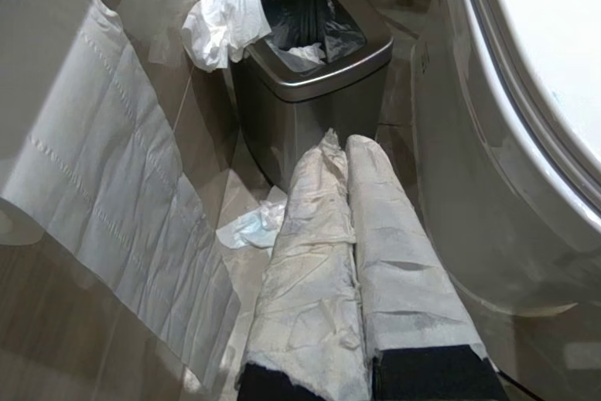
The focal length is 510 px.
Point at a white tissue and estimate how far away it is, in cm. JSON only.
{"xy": [226, 24], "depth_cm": 63.3}
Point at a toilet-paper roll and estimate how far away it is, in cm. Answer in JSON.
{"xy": [26, 123], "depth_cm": 18.1}
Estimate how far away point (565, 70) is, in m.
0.383
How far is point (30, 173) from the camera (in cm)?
18.0
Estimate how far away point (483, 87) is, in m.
0.446
